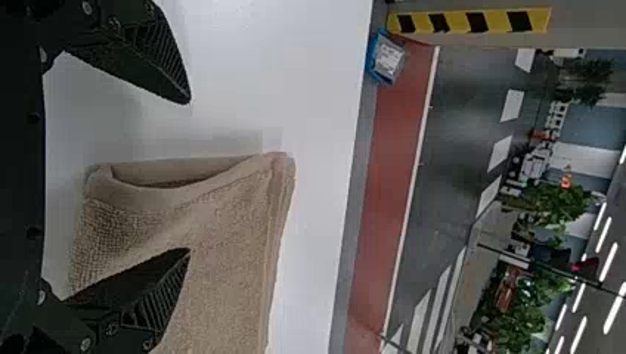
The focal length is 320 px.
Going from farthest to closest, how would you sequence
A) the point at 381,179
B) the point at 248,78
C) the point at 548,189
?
1. the point at 548,189
2. the point at 381,179
3. the point at 248,78

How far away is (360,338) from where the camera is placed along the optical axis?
302.9 centimetres

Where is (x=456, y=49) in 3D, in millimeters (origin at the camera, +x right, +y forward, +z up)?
(1386, 3062, 1219)

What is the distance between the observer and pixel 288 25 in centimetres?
25.7

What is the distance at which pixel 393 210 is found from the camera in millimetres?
2898

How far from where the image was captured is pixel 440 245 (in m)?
4.490

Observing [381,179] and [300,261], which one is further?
[381,179]

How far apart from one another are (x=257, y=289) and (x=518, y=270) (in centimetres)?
1279.7

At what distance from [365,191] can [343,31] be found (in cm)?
210.8

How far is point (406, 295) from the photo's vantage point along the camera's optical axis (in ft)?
12.613

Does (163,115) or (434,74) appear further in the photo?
(434,74)

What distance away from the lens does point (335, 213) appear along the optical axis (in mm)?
384

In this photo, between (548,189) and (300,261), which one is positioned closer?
(300,261)

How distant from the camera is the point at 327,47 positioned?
29.8cm

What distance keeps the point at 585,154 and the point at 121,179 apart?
1427.8 centimetres

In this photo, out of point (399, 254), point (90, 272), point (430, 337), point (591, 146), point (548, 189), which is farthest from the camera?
point (591, 146)

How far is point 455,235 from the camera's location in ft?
16.545

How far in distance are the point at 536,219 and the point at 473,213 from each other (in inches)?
113.73

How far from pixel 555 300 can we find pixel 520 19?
39.938 feet

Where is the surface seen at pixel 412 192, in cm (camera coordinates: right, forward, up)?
(97.6, 313.7, -16.5)

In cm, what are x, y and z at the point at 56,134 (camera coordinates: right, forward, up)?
(-12.9, 15.9, 2.1)

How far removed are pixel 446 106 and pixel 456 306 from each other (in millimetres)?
5092

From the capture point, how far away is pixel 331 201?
36.9 cm
